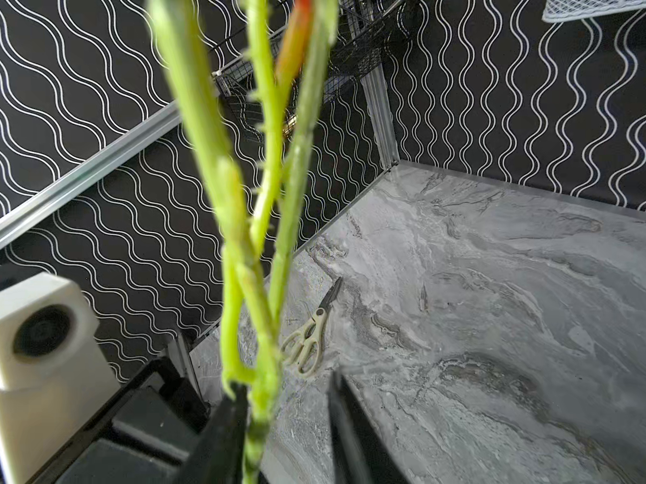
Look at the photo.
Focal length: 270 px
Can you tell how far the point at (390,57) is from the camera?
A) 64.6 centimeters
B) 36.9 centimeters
A
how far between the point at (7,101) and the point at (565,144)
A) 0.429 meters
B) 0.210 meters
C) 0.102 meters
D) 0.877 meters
D
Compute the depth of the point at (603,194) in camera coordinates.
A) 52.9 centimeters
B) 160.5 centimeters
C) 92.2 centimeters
A
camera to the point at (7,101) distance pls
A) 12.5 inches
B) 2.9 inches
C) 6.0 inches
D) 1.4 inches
A
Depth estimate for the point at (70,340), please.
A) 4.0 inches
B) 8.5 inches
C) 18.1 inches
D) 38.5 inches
A
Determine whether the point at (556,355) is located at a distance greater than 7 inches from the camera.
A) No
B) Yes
B
